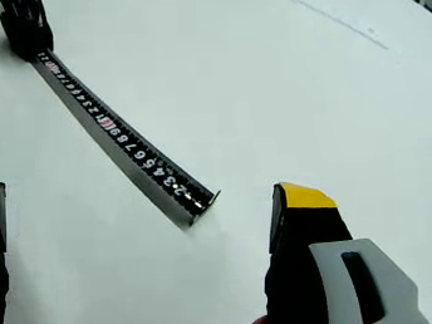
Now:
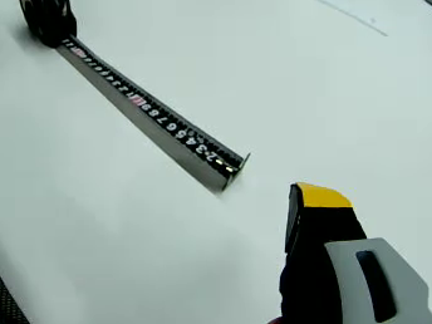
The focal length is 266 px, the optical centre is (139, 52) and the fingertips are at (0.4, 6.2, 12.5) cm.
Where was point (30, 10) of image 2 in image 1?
[6, 22]
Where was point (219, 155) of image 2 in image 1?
[187, 189]
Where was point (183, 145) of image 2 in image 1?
[150, 176]
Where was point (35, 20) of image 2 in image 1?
[11, 32]
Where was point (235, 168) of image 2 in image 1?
[204, 205]
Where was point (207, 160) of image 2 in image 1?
[175, 194]
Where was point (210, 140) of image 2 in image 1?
[179, 171]
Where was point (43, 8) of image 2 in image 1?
[17, 20]
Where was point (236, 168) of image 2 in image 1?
[205, 205]
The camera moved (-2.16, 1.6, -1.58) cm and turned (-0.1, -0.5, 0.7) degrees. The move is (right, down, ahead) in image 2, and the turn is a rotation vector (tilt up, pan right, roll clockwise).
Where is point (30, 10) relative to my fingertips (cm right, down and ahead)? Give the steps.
Match in image 1: (6, 22)
Lens distortion: too large to triangulate
Depth by eye ≈ 30.8 cm
Right of the camera ≈ -13.5 cm
Down from the camera ≈ -5.2 cm
Offset = (right, down, depth) - fingertips = (-13.5, -5.2, 30.8) - (0.4, 6.2, 12.5) = (-13.9, -11.4, 18.3) cm
If I closed now, would that point be between the fingertips? no
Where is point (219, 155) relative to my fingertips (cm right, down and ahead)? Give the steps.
Match in image 1: (187, 189)
Lens distortion: too large to triangulate
Depth by eye ≈ 17.3 cm
Right of the camera ≈ 5.7 cm
Down from the camera ≈ 7.3 cm
Offset = (right, down, depth) - fingertips = (5.7, 7.3, 17.3) - (0.4, 6.2, 12.5) = (5.3, 1.1, 4.8) cm
If I closed now, would that point be between the fingertips? no
